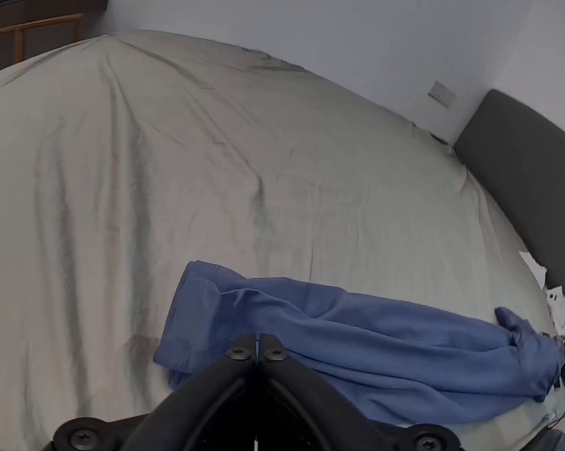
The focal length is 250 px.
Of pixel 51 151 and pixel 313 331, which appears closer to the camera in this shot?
pixel 313 331

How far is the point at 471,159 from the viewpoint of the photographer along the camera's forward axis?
3.749ft

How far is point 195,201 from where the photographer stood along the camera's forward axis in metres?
0.26

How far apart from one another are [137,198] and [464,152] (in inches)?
63.62

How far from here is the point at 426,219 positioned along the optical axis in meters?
0.45

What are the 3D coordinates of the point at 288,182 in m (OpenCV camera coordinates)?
(0.009, -0.060, 0.347)

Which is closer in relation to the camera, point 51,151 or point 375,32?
point 51,151

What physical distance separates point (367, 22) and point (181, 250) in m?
1.39

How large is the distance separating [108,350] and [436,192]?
715 millimetres

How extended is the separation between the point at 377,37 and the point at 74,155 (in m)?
1.39

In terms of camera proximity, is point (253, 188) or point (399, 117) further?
point (399, 117)

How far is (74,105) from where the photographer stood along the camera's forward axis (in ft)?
0.97

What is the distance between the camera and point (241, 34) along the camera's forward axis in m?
1.05

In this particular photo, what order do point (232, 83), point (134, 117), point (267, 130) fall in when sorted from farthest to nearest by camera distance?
point (232, 83) → point (267, 130) → point (134, 117)

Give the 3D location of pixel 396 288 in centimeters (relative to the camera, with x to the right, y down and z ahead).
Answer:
(13.9, 7.6, 28.3)

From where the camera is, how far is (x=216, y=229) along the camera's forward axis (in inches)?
9.52

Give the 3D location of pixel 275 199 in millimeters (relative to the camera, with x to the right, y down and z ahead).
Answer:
(-8, -32, 309)

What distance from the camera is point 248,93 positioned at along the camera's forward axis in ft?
1.86

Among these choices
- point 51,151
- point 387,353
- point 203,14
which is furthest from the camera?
point 203,14

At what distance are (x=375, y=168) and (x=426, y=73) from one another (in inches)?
43.40

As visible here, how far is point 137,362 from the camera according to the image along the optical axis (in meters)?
0.14

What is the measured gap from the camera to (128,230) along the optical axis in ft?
0.66

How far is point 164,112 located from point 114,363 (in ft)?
1.26
